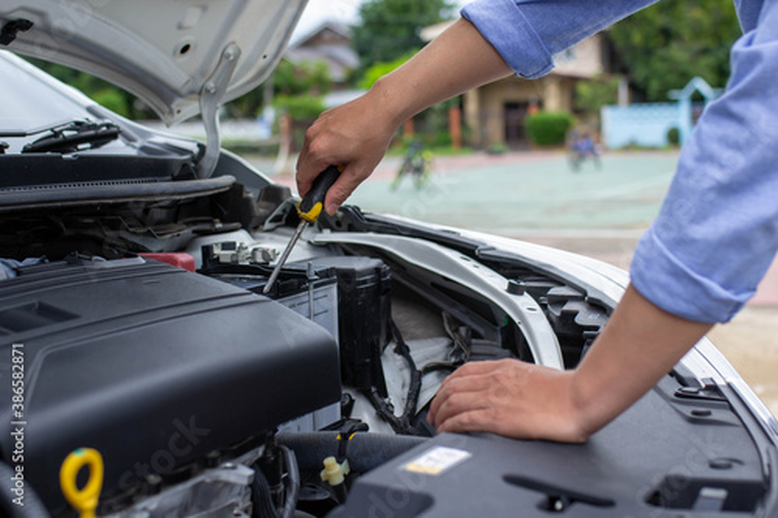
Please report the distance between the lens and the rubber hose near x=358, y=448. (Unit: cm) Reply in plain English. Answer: Somewhere near 142 cm.
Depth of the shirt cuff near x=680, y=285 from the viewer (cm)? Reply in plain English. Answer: That's 111 cm.
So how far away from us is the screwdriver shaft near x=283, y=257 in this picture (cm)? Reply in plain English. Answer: Maybe 156 cm.
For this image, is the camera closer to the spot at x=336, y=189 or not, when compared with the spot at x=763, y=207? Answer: Nope
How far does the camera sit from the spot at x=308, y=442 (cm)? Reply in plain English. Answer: Somewhere near 144 cm.
